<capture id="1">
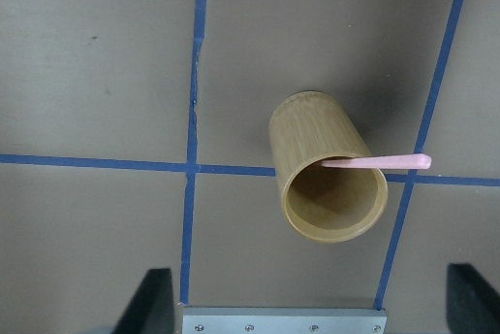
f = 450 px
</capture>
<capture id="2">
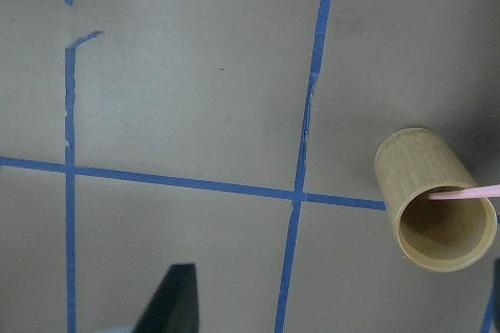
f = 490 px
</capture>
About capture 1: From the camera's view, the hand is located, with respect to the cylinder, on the left.
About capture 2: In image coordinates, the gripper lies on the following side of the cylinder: left.
